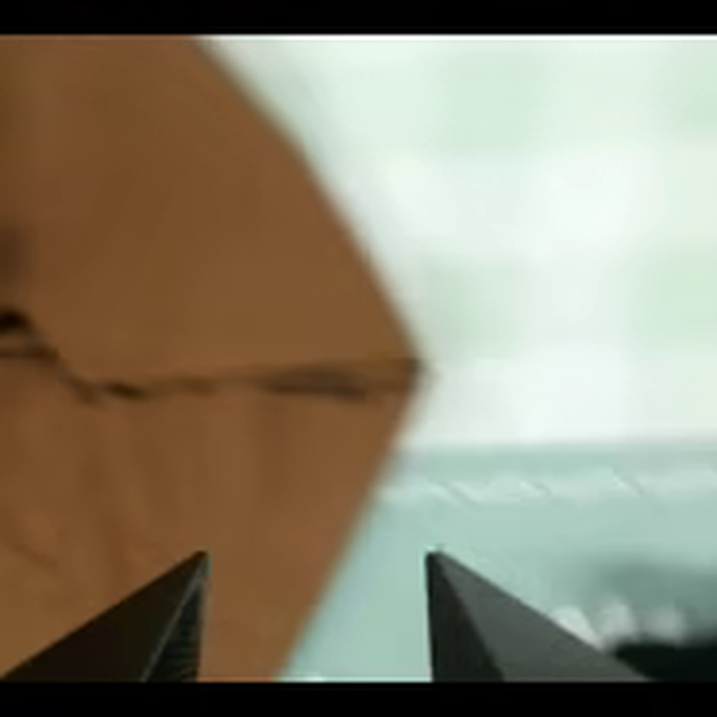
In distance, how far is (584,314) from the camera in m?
0.35

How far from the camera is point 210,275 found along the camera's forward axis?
0.35m

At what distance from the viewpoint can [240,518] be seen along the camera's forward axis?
367 mm

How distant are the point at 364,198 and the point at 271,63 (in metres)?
0.06

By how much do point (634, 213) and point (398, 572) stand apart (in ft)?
0.57

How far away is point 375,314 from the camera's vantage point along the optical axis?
353 millimetres

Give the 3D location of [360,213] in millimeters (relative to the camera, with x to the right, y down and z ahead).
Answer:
(1, -57, 351)

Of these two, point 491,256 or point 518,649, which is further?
point 491,256

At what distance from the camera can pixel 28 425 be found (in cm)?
37.5

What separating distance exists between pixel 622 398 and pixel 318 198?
0.14 m

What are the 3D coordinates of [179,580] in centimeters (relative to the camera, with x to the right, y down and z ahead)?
(-3.5, 4.4, 17.1)

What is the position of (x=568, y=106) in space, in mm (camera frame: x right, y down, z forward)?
(76, -92, 334)

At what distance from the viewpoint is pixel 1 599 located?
37.8 centimetres

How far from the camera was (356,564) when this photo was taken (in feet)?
1.25

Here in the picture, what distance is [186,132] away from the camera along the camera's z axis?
1.148ft

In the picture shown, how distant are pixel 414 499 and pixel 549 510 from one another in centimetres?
5.5

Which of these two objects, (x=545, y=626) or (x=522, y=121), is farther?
(x=522, y=121)

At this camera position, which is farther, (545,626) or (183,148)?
(183,148)

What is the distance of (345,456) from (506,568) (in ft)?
0.27

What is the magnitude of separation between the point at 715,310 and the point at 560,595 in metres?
0.13

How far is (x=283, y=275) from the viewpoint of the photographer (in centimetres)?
35.4
